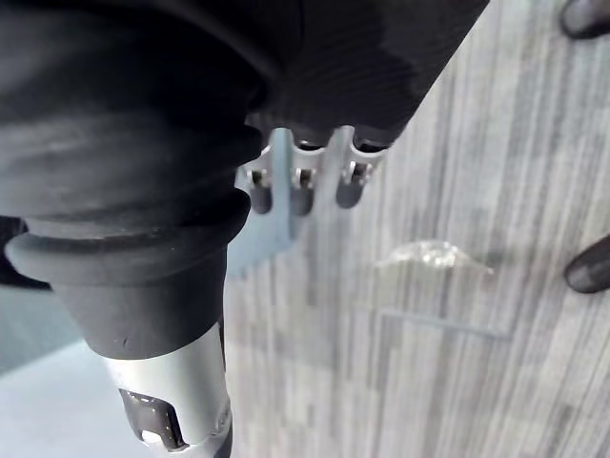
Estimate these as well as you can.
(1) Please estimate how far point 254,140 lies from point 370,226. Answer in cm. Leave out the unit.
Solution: 57.9
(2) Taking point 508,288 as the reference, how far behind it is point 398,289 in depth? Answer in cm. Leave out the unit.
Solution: 10.4
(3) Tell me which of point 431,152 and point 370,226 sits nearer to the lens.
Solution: point 431,152
